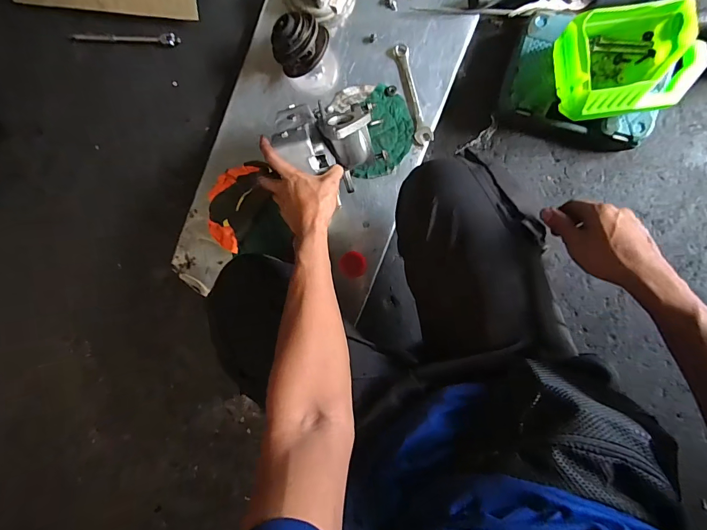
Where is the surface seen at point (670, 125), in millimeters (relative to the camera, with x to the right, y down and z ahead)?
(607, -266, 726)

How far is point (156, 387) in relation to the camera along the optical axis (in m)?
0.83

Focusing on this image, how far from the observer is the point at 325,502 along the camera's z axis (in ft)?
0.99

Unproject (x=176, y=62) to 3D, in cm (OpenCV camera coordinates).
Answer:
(-38.8, -44.5, 83.1)

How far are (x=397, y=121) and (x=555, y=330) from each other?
48.4cm

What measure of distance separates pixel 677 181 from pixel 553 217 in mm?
469

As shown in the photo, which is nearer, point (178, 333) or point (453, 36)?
point (453, 36)

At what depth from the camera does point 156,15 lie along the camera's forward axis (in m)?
0.81

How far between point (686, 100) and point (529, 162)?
0.30 m

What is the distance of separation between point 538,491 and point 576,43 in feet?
2.13

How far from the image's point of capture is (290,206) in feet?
1.78

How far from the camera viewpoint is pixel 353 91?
75.9 cm

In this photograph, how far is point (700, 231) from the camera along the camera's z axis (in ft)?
2.36

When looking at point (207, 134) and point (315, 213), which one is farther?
point (207, 134)

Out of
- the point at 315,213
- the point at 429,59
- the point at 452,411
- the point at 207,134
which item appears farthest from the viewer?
the point at 207,134

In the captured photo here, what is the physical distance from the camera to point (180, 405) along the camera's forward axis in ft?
2.73

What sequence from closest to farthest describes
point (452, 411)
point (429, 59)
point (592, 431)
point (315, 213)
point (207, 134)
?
1. point (592, 431)
2. point (452, 411)
3. point (315, 213)
4. point (429, 59)
5. point (207, 134)

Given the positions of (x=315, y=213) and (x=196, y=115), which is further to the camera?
(x=196, y=115)

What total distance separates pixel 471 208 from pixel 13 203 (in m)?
0.97

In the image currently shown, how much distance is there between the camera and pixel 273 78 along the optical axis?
2.587 feet

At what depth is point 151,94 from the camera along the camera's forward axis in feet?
2.74

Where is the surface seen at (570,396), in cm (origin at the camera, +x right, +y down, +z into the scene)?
(20.8, 12.5, 36.3)

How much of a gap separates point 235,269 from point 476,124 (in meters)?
0.54
